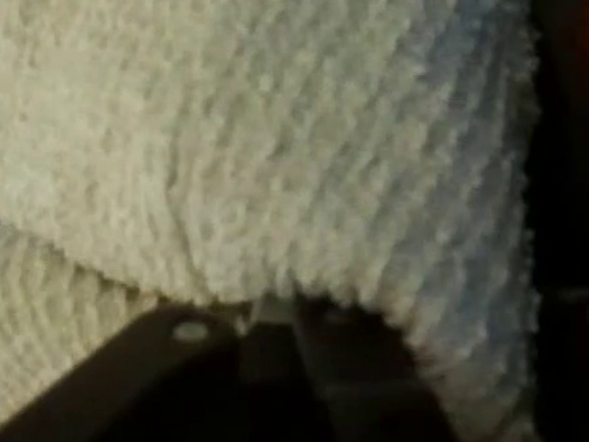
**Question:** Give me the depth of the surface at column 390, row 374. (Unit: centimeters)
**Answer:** Maybe 11.4 cm.

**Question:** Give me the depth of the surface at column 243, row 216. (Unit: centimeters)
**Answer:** Maybe 13.3 cm.

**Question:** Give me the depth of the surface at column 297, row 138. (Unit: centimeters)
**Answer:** Maybe 13.3 cm.

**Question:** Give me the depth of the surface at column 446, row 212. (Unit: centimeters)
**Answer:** Maybe 12.9 cm.

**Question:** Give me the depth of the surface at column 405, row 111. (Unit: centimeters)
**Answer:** Maybe 13.1 cm.

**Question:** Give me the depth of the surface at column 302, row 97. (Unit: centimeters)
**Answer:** Maybe 13.3 cm.

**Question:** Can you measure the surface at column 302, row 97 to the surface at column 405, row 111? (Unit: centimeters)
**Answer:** About 1.4 cm, straight-line.

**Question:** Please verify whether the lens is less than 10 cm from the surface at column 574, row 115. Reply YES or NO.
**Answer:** NO.

